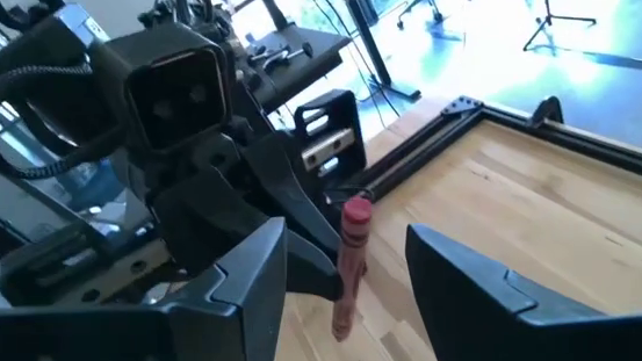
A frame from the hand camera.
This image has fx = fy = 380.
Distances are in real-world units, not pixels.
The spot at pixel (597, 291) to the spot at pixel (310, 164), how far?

Approx. 40.3cm

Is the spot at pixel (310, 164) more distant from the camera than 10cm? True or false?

True

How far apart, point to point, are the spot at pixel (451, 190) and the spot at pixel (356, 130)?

Approx. 45.7cm

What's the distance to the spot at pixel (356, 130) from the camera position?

Approx. 22.8cm

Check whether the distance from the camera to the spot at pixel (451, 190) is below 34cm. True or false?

False

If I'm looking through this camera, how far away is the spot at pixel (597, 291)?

Approx. 42.4cm

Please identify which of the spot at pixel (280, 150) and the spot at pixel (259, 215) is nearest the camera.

The spot at pixel (259, 215)

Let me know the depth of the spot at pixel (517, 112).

Approx. 67.2cm

